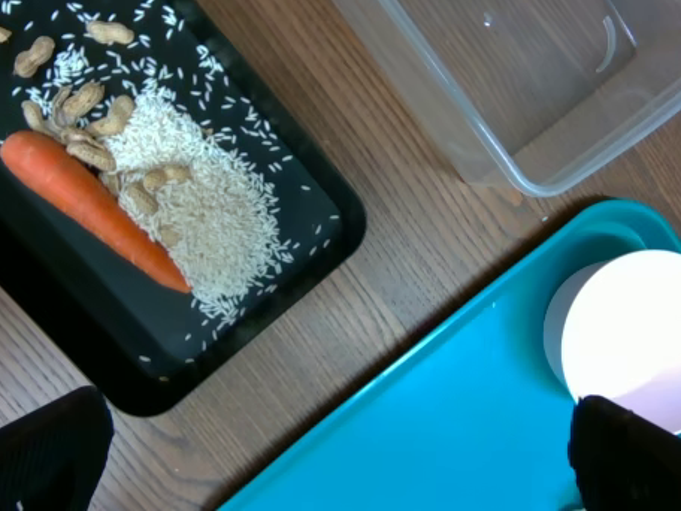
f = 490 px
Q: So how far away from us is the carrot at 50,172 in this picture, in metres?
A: 0.279 m
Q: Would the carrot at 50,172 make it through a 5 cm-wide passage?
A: yes
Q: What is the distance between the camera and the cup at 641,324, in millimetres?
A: 332 mm
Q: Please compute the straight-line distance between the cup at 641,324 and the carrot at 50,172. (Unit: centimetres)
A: 39.2 cm
